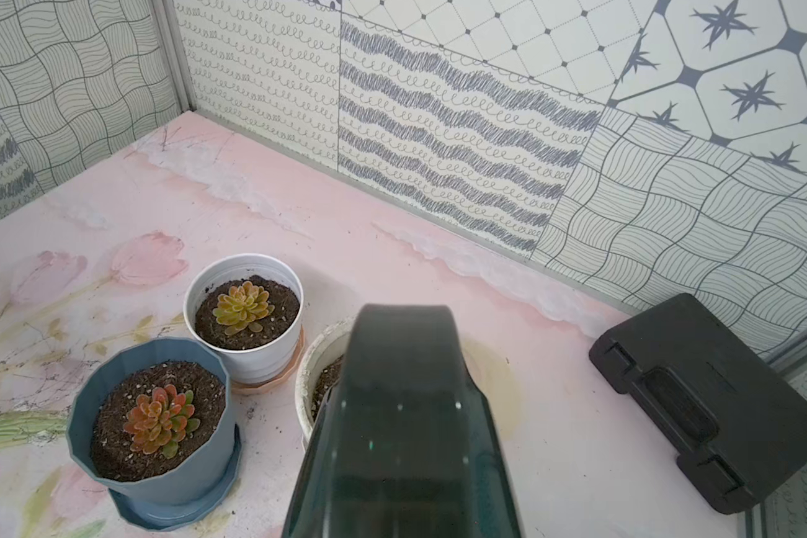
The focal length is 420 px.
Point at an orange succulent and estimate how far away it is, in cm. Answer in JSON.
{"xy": [161, 419], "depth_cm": 39.1}
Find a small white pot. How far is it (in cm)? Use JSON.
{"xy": [252, 365], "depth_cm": 46.2}
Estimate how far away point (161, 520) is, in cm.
43.5
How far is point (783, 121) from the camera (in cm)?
47.6
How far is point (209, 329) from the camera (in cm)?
47.9
